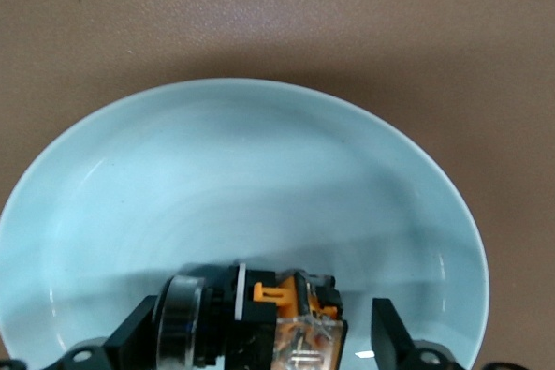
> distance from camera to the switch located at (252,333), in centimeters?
12.4
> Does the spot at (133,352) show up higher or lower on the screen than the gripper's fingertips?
lower
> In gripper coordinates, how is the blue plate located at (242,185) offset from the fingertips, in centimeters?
0.9 left, 5.9 up and 2.1 back
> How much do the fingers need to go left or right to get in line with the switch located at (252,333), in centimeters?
0.5 left
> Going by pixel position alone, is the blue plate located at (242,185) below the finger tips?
no
